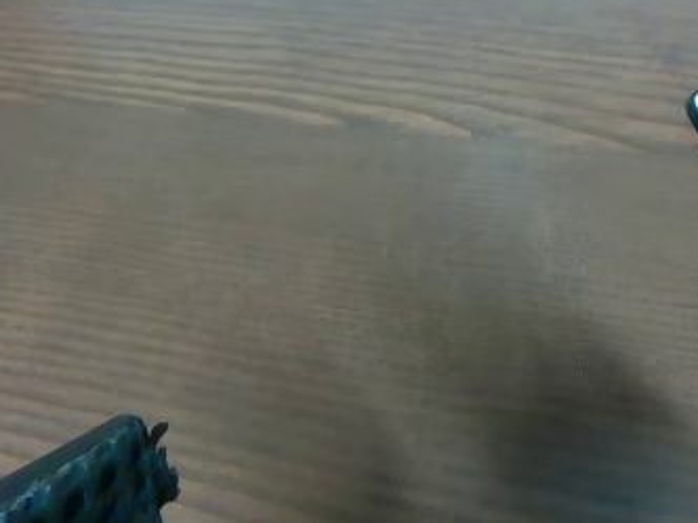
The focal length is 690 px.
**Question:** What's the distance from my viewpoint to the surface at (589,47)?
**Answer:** 0.34 meters

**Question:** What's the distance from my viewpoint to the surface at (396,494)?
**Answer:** 0.22 meters

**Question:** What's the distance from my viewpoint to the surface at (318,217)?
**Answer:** 0.29 meters

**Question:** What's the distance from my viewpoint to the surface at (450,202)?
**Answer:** 0.29 meters

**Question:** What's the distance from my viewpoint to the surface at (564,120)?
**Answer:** 0.31 meters

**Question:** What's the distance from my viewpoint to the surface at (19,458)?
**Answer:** 0.25 meters

